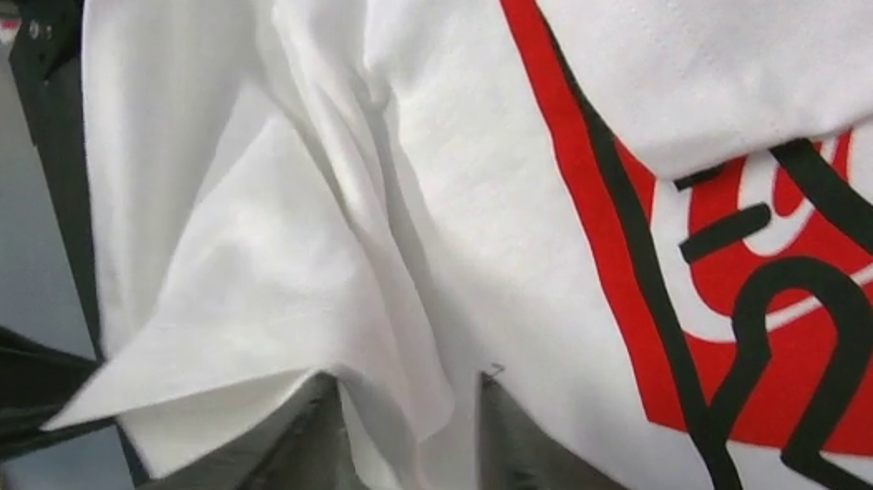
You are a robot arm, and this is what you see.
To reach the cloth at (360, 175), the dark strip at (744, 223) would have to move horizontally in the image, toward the left.
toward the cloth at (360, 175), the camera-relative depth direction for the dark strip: farther
